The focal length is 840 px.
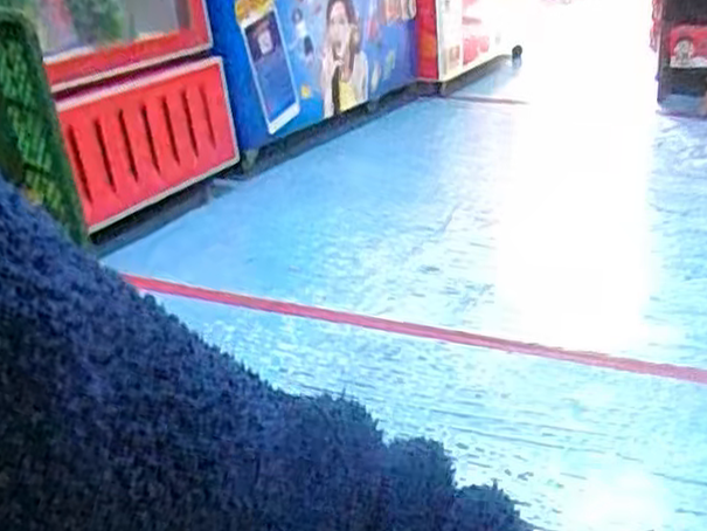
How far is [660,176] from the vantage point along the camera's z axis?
2.476m

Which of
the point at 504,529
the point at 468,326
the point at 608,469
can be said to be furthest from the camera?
the point at 468,326

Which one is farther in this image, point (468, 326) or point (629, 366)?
point (468, 326)

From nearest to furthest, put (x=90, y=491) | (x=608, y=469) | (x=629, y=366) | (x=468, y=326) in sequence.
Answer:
(x=90, y=491), (x=608, y=469), (x=629, y=366), (x=468, y=326)

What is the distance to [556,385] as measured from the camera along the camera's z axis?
1.409 metres

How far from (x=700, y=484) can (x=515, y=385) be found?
1.225 ft

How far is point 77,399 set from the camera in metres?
0.191

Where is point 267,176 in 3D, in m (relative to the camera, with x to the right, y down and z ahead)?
(-0.261, -0.282, 2.818)

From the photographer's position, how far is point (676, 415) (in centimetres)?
130.4

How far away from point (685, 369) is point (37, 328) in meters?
1.470

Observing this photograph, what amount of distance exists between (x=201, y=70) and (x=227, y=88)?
90 millimetres

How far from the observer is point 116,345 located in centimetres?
21.1

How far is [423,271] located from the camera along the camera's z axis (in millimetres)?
2011

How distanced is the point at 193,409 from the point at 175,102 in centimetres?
266.8

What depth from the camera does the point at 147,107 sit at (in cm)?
273.3

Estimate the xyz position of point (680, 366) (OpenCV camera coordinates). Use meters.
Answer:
(0.614, 0.189, 1.485)

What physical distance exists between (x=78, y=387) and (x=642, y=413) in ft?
4.142

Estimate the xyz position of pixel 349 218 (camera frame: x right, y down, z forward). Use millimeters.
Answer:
(1, -132, 2450)

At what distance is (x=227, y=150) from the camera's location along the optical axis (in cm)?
279.4

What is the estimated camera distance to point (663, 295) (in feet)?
5.636

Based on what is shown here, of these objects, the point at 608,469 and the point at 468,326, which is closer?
the point at 608,469
